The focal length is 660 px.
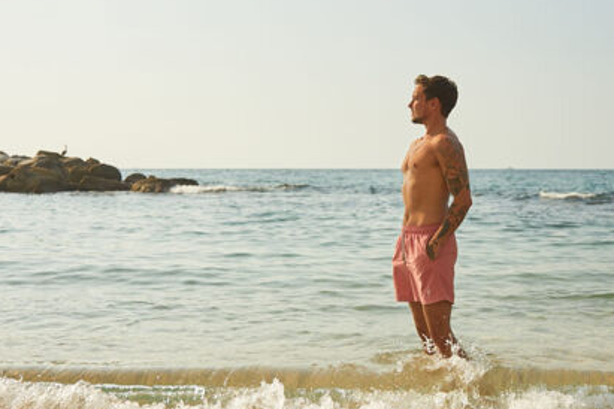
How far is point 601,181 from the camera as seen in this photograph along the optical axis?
61933 mm

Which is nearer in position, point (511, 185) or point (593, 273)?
point (593, 273)

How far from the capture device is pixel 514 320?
19.7ft

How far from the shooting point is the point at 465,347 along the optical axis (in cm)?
514

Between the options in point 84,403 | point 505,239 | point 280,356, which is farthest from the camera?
point 505,239

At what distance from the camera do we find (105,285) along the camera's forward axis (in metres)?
8.29

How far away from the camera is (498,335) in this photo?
5.51 metres

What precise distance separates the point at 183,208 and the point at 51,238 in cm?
1076

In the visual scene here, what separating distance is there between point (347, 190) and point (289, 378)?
36.3 meters

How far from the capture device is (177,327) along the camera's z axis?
240 inches

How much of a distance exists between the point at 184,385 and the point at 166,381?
0.21 metres

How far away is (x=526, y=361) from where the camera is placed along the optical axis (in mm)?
4663

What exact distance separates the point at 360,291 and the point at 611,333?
9.80 feet

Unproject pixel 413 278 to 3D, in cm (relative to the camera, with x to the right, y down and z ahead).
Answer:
(74, 52, 451)

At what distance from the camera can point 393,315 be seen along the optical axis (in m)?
6.35

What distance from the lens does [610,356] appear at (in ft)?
15.4

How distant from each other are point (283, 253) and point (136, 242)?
3.31 m

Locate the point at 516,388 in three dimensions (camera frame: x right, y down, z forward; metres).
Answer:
(1.33, 1.18, 4.05)

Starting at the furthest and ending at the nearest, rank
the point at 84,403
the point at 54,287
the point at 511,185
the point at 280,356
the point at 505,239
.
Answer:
1. the point at 511,185
2. the point at 505,239
3. the point at 54,287
4. the point at 280,356
5. the point at 84,403

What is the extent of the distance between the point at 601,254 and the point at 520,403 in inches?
311

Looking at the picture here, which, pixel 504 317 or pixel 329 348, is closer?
pixel 329 348

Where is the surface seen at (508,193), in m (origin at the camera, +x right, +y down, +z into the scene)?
(11.75, -0.64, 37.16)

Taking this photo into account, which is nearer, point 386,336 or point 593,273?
point 386,336
